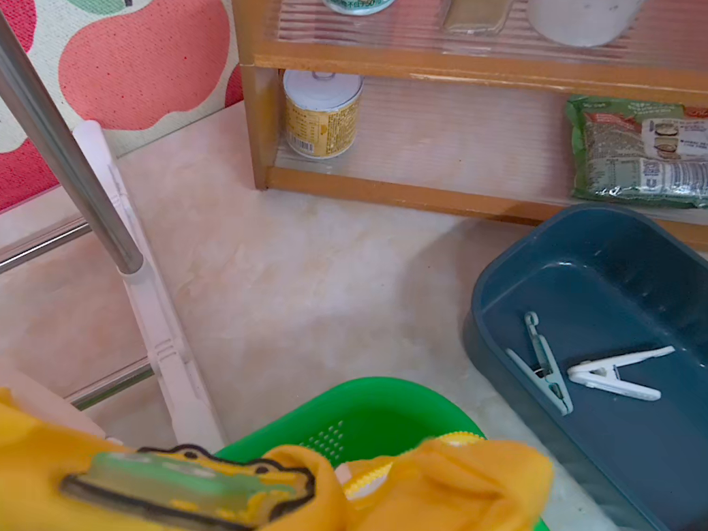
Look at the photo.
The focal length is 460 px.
Taking depth into account, pixel (x=351, y=226) and pixel (x=539, y=266) are 6.5 in apart.
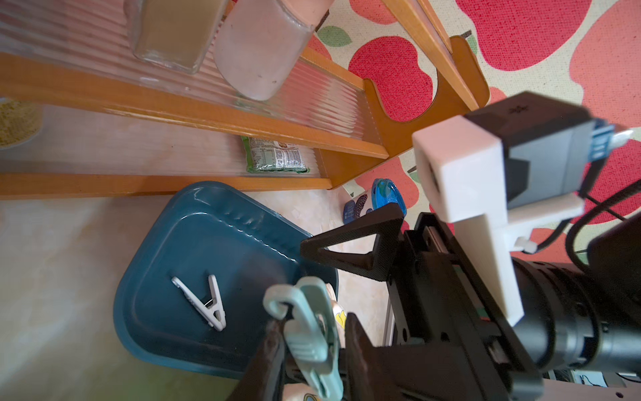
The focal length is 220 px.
Taking depth into account, the blue tray located at (x=194, y=243) and pixel (x=457, y=199) are 11.2 in apart.
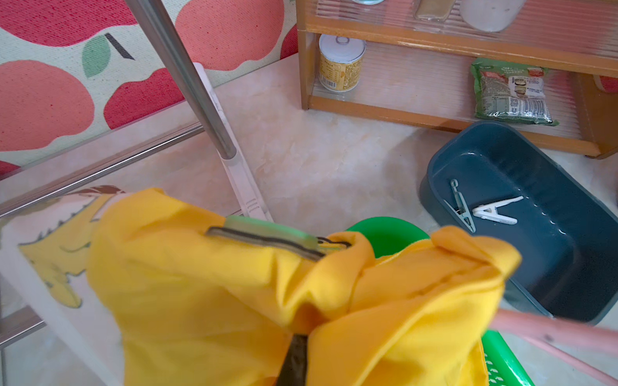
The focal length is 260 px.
Taking depth into account, pixel (x=536, y=306) and pixel (x=8, y=360) are 25.0 in apart.
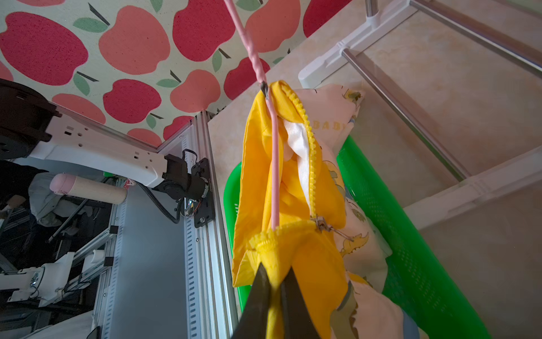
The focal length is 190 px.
Taking depth into account, pixel (x=476, y=144) and pixel (x=307, y=312) are 15.4 in apart.
